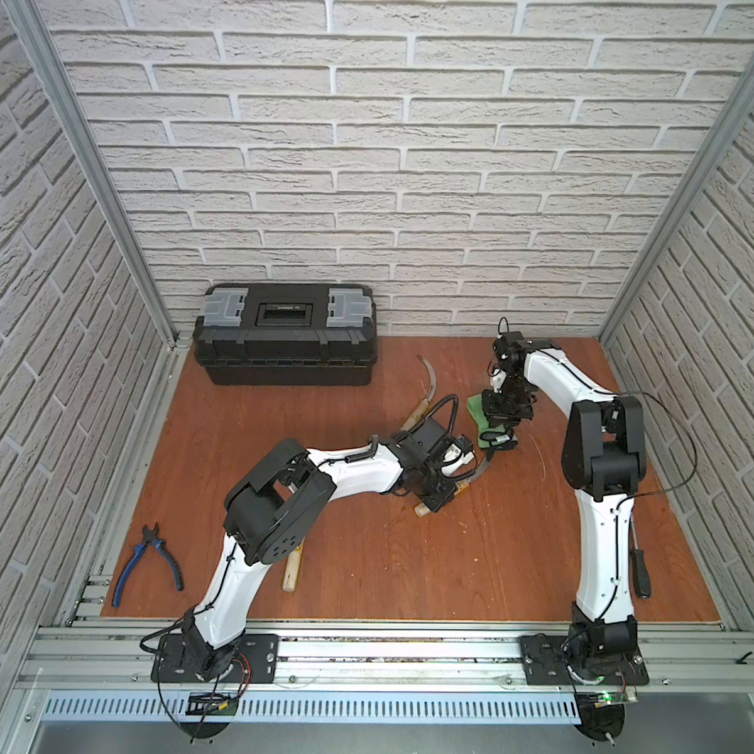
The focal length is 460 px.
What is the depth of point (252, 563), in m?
0.532
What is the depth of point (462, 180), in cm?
94.5
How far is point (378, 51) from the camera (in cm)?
76.1
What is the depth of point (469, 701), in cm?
72.3
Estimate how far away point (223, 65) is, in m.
0.777
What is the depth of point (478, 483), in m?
0.967
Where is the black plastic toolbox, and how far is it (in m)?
(246, 333), 0.997 m
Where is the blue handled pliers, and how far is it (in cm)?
(151, 537), 87.6 cm
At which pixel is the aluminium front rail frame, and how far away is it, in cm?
(469, 661), 77.2 cm
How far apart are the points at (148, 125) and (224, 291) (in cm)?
35.8
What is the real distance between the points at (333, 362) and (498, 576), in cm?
54.8
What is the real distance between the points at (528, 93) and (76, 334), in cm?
94.1
